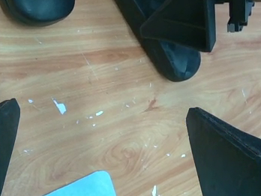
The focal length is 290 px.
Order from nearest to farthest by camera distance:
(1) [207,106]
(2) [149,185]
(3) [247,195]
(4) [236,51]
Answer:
(3) [247,195], (2) [149,185], (1) [207,106], (4) [236,51]

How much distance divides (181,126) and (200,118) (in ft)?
0.754

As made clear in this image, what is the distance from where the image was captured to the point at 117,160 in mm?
285

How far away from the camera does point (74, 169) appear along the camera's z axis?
9.95 inches

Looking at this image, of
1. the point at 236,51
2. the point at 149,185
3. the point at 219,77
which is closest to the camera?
the point at 149,185

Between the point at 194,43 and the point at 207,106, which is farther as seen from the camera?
the point at 207,106

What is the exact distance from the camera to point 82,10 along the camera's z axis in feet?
0.958

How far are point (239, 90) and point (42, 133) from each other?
342 millimetres

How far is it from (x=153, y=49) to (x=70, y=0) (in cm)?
12.1

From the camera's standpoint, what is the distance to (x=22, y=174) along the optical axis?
0.724ft

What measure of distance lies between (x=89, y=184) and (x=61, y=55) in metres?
0.117

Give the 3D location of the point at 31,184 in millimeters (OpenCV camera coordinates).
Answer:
(-77, 66, 224)

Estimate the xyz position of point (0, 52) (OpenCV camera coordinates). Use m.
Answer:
(-0.105, -0.037, 0.226)

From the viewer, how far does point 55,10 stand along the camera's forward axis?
233 mm

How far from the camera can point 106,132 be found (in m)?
0.283

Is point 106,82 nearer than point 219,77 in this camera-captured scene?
Yes

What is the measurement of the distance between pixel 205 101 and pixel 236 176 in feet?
1.034

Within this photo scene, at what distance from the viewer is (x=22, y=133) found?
0.743ft

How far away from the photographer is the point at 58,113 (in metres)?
0.252

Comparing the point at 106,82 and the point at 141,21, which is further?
the point at 141,21

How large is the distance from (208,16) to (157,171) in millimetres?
165

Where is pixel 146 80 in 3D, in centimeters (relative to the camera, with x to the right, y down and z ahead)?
(1.7, -2.0, 33.5)

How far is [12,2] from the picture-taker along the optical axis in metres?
0.214
